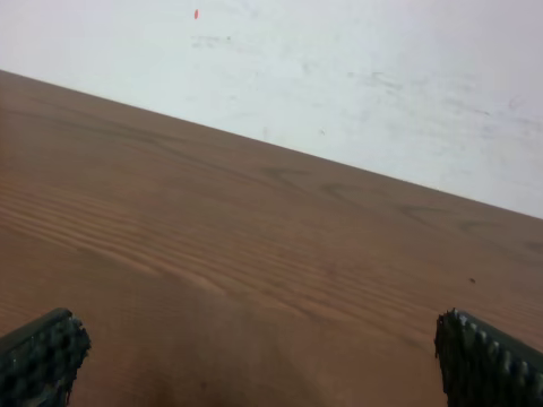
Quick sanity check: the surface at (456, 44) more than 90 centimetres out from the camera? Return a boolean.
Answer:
False
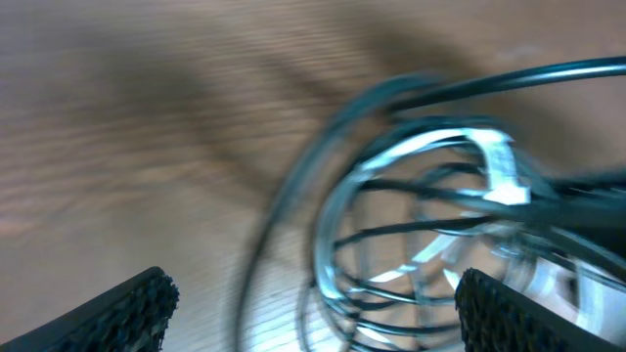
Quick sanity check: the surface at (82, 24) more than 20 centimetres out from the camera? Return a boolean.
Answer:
True
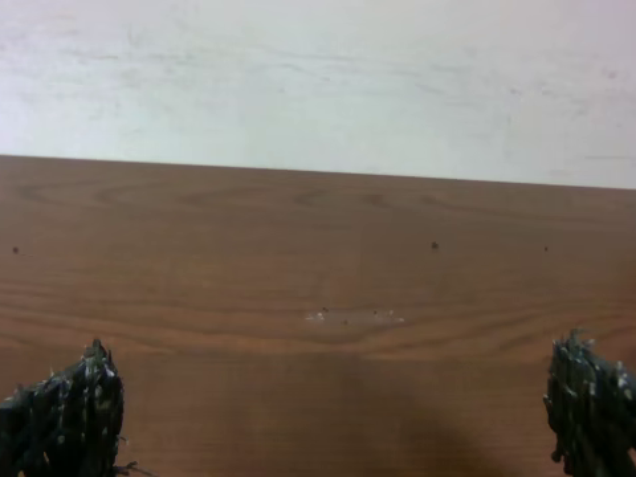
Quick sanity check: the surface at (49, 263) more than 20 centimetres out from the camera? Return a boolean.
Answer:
True
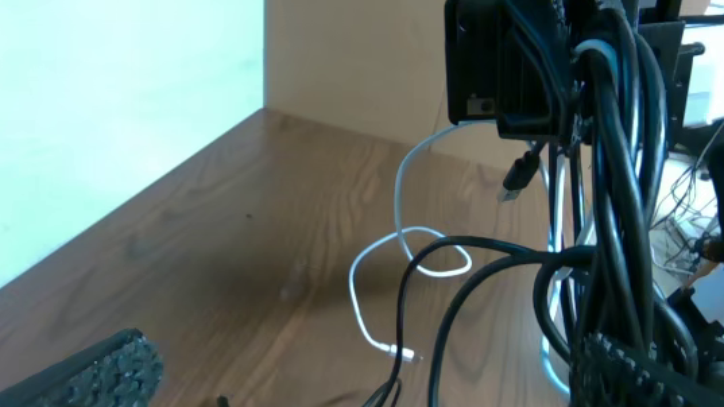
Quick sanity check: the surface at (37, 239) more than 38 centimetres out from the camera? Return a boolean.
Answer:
True
